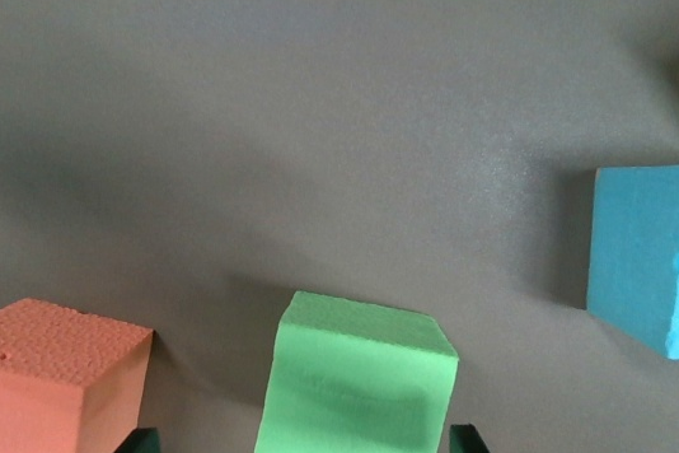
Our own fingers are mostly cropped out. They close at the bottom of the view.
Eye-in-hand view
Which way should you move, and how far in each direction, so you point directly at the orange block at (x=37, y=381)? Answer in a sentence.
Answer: In the plane normal to the approach direction, the tool must move to align with the orange block at (x=37, y=381) by 3.5 inches to the left and 0.7 inches up.
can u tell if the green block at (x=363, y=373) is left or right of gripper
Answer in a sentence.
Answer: In the photo, the green block at (x=363, y=373) is found to the right of the gripper.
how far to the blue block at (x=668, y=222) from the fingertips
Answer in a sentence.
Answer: The blue block at (x=668, y=222) sits 5.3 inches from the gripper's fingertips.
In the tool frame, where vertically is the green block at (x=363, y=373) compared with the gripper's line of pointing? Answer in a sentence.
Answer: To bring the jaws onto the green block at (x=363, y=373) vertically in the wrist view, the gripper should travel 0.9 inches up.
